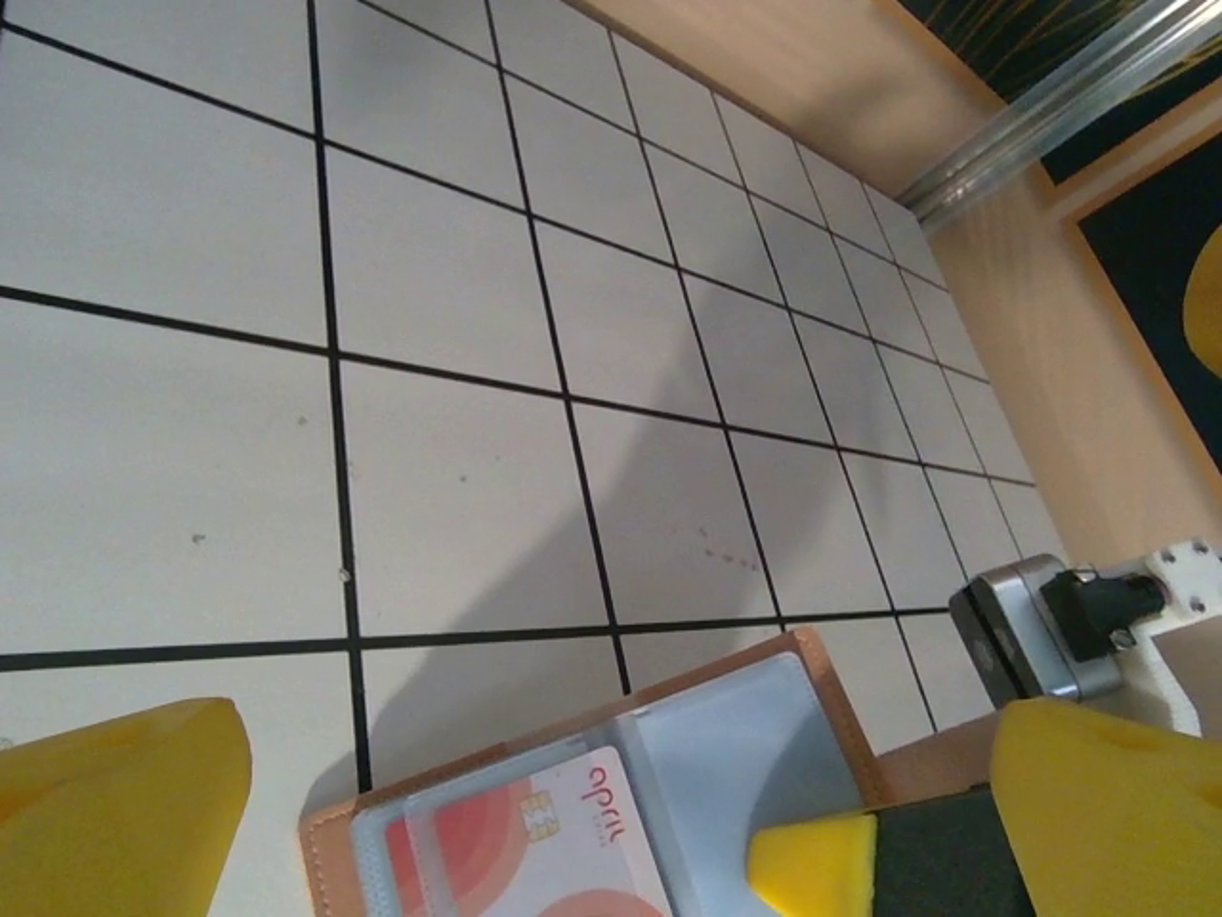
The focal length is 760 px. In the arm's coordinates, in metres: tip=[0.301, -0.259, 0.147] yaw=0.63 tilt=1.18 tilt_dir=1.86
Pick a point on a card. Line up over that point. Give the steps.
Card: pixel (554, 841)
Spot straight below the gripper: (259, 848)
Gap right in the image ≈ 0.069 m
Gap up in the image ≈ 0.005 m
Image right, in the arm's axes = (cos(yaw), sin(yaw)) = (cos(0.63), sin(0.63)) = (0.808, 0.589)
Image up, in the arm's axes = (-sin(yaw), cos(yaw)) = (-0.589, 0.808)
Move = gap right · image right + gap up · image up = 0.069 · (0.808, 0.589) + 0.005 · (-0.589, 0.808) = (0.053, 0.045) m
Goal = tip + move = (0.301, -0.259) + (0.053, 0.045) = (0.354, -0.214) m
Distance to move = √(0.053² + 0.045²) = 0.070 m
Lined up to begin with (within 0.02 m)? 0.070 ≥ 0.02, so no
